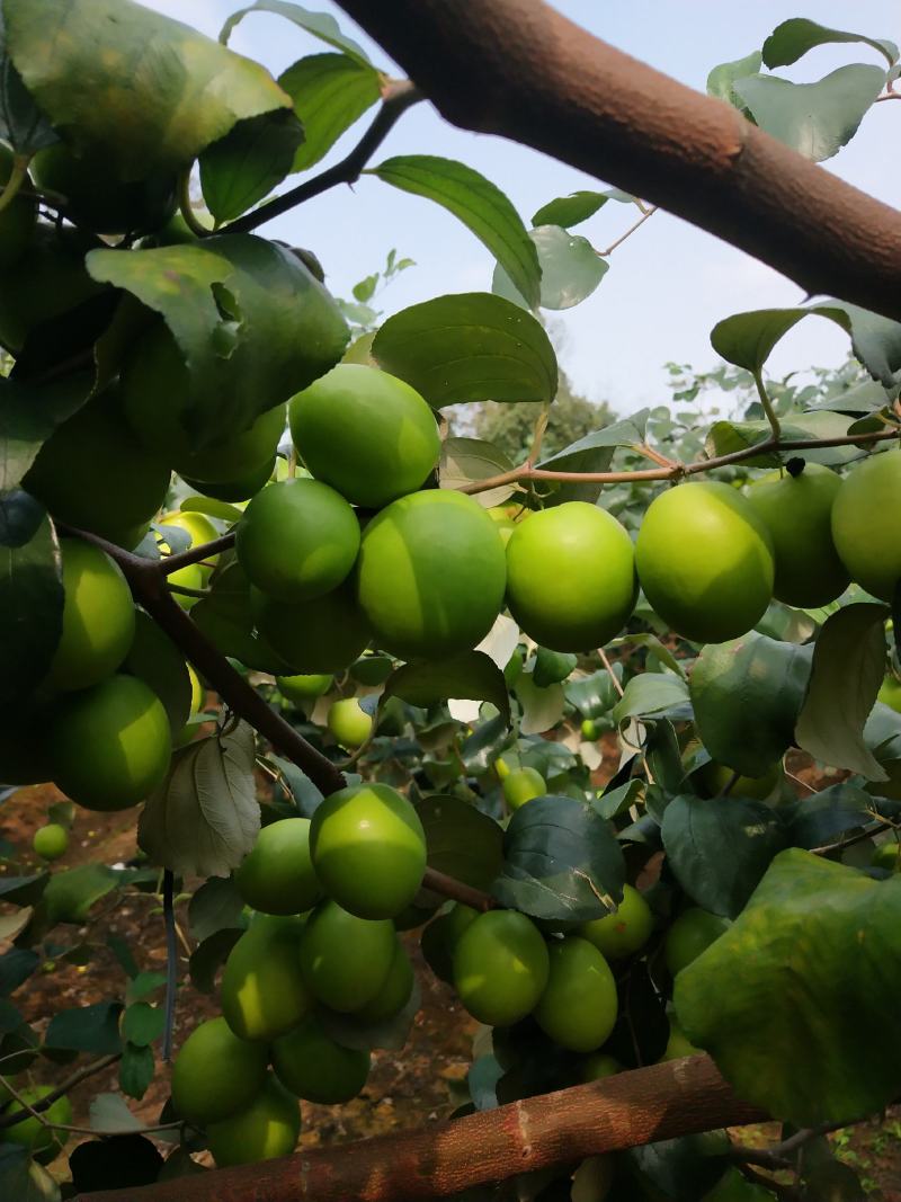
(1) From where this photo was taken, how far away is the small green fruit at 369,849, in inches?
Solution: 14.2 inches
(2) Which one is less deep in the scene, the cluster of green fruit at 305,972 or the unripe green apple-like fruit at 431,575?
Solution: the unripe green apple-like fruit
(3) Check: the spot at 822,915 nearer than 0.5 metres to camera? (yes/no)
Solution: yes
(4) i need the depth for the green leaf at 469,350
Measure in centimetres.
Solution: 33.8 centimetres
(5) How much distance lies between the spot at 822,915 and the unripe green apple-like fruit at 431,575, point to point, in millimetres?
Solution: 136 millimetres
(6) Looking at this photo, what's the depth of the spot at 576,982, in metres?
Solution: 0.451 metres
